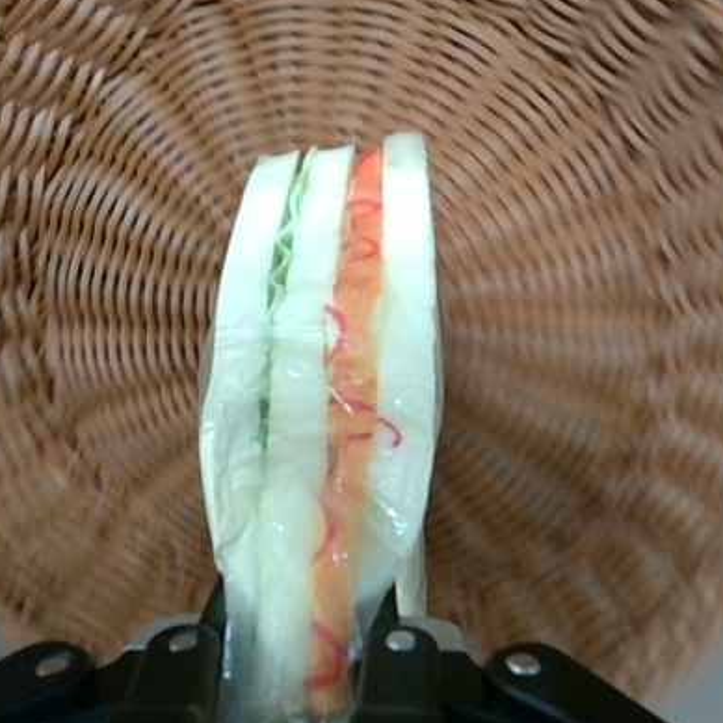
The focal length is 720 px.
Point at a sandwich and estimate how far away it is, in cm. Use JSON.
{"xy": [320, 439], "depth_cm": 14.4}
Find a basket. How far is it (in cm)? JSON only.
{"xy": [644, 307], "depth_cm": 23.2}
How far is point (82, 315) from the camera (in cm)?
25.9
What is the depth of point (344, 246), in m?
0.160
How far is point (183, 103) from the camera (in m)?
0.241
